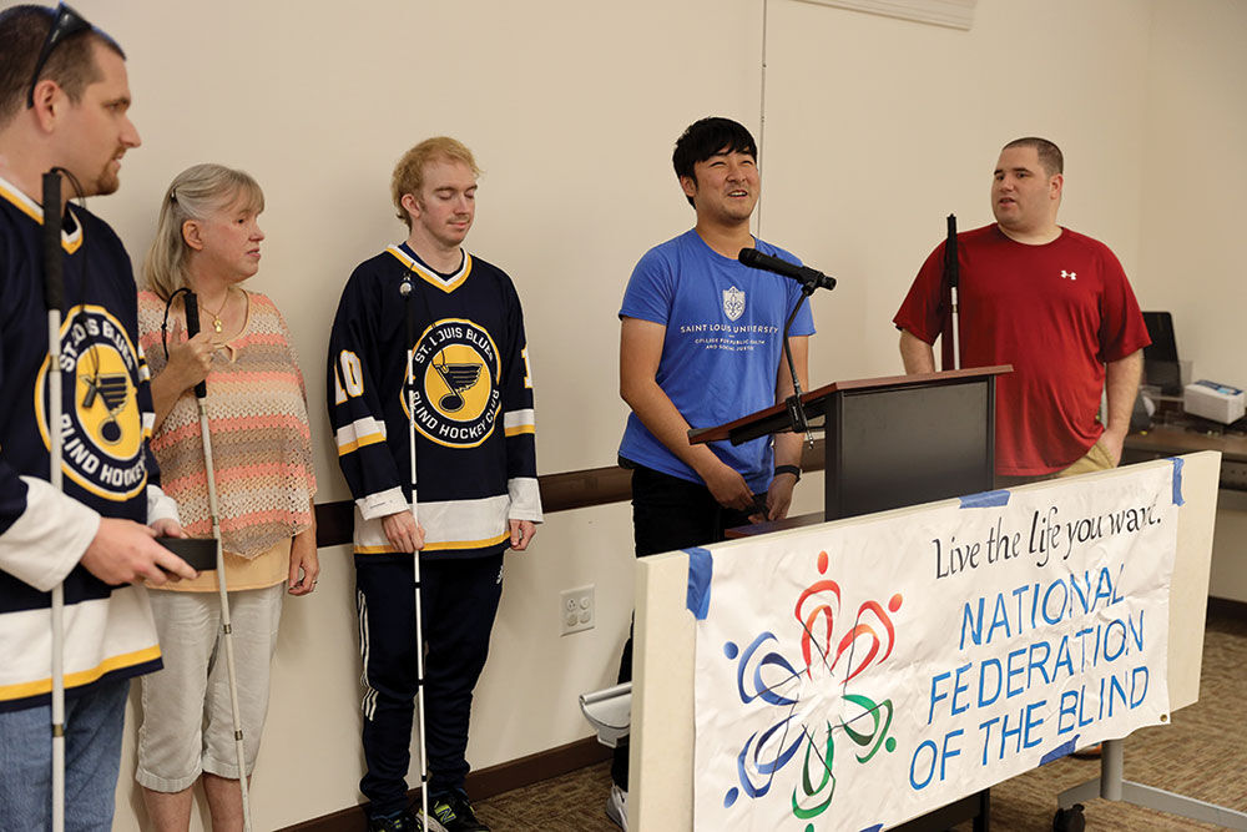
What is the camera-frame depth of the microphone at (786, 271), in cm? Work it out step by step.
Opposite edges: (738, 254), (834, 288)
Actual span across the line of sight: about 20.4 cm
Apparent span = sqrt((834 - 738)^2 + (288 - 254)^2) = 102 px
Focal length: about 1140 px
Depth = focal length * actual span / apparent span = 1140 * 20.4 / 102 = 228.0 cm
